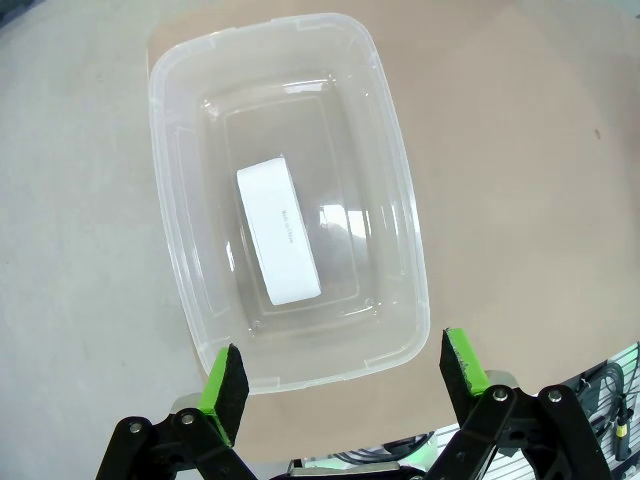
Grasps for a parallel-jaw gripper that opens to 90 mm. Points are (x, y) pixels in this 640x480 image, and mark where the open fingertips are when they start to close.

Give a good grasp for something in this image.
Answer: [[245, 241], [314, 222]]

